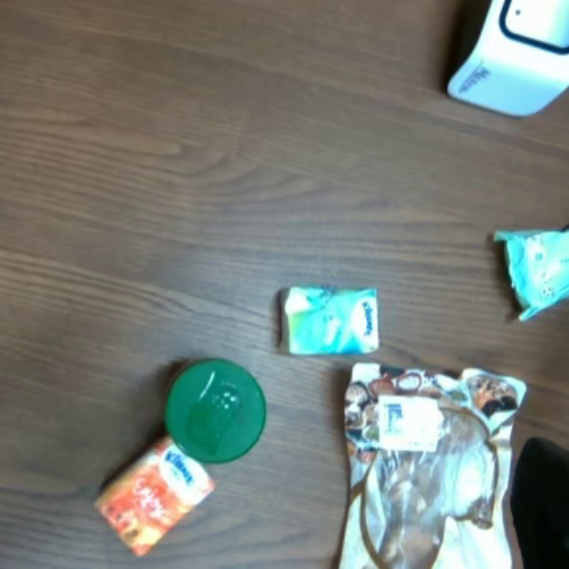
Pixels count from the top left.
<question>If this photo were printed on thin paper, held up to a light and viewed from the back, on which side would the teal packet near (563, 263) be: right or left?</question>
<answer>Left.</answer>
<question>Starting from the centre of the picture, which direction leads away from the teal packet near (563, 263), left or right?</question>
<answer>Left.</answer>
